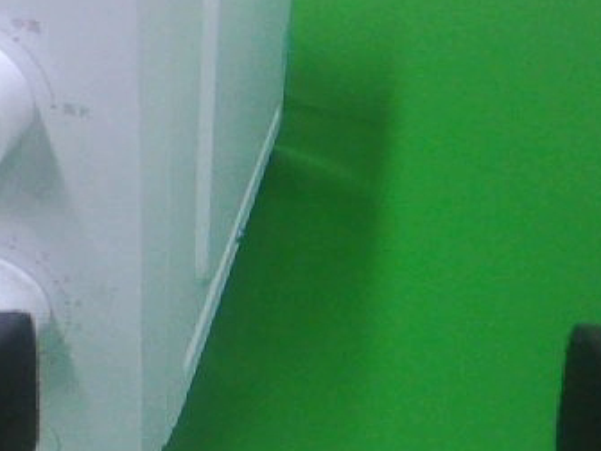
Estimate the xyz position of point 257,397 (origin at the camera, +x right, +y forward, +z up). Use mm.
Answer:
(-18, 382, -71)

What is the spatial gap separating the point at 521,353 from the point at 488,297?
3.7 cm

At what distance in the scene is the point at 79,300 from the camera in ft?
0.876

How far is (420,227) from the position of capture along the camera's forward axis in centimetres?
48.7

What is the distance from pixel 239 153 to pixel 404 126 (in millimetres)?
199

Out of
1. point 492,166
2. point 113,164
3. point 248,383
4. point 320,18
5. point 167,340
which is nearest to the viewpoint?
point 113,164

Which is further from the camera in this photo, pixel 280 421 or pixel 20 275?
pixel 280 421

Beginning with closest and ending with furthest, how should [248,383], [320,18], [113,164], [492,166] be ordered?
1. [113,164]
2. [248,383]
3. [492,166]
4. [320,18]

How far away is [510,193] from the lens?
52.3cm

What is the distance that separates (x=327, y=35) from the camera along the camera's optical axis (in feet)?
2.202

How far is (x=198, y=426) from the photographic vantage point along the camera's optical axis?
0.366 meters

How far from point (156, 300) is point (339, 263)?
181 mm

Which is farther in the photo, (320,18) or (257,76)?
(320,18)

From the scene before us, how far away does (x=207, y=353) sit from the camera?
0.399 meters

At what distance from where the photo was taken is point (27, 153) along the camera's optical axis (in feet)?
0.785

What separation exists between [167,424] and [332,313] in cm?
11.6

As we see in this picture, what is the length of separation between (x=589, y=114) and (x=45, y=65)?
0.467 metres

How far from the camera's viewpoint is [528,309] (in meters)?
0.443

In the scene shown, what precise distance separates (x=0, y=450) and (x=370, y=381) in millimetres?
299

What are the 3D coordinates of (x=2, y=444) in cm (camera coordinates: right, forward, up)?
(-3.4, 10.7, -2.5)

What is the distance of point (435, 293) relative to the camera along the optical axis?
1.461ft

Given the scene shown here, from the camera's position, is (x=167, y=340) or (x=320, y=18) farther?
(x=320, y=18)

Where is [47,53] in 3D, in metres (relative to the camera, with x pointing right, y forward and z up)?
(-0.063, 0.221, 0.043)
